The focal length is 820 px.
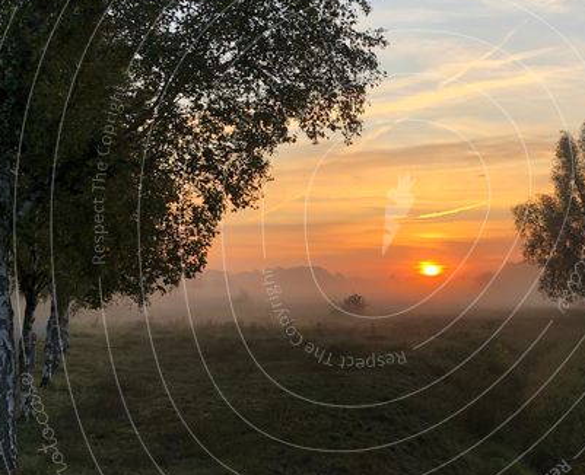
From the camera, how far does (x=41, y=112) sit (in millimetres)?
19248

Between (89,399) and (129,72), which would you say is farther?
(89,399)

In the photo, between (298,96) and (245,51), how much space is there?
6.26 ft

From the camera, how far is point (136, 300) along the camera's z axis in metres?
23.5

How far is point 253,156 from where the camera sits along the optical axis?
22.6 m

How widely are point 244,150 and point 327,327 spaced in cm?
3535

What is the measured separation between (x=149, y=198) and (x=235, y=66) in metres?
5.52

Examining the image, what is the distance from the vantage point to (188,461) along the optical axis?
2297 centimetres

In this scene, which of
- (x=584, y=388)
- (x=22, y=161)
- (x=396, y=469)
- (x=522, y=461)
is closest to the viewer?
(x=22, y=161)

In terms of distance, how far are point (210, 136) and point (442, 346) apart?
29.5 meters

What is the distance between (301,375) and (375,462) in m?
10.7

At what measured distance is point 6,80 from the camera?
18800 mm

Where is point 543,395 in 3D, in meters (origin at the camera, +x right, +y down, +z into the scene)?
(12.21, 7.72, 38.65)

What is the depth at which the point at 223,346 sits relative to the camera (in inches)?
1887

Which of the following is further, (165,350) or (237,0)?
(165,350)

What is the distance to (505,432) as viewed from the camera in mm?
33699

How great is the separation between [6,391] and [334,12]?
13694mm

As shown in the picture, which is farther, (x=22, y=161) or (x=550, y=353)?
(x=550, y=353)

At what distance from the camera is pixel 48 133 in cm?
1956

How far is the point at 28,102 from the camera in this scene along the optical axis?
1807 centimetres

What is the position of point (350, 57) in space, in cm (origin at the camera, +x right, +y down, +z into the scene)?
(178, -542, 2472)

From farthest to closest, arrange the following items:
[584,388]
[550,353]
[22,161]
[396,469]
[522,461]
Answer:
[550,353], [584,388], [522,461], [396,469], [22,161]

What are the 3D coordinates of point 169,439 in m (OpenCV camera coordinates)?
(-3.63, 6.09, 25.23)
